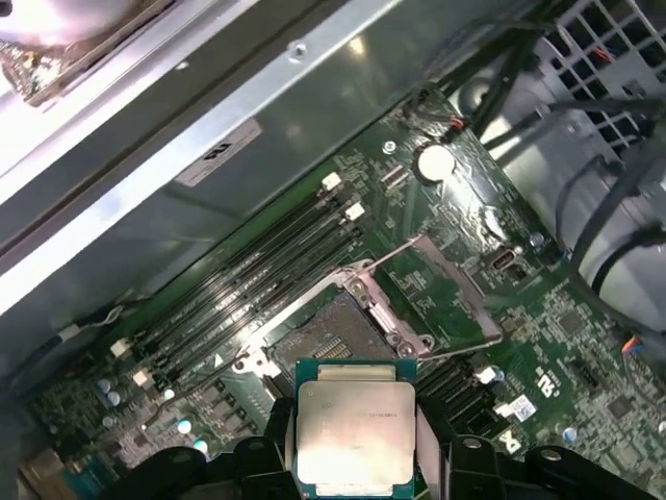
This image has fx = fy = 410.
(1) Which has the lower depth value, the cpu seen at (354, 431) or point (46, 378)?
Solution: Between point (46, 378) and the cpu seen at (354, 431), the nearer to the camera turns out to be the cpu seen at (354, 431).
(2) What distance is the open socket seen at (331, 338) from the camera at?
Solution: The depth at the open socket seen at (331, 338) is 23.9 cm.
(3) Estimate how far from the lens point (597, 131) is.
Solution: The estimated depth of point (597, 131) from the camera is 24.6 cm.
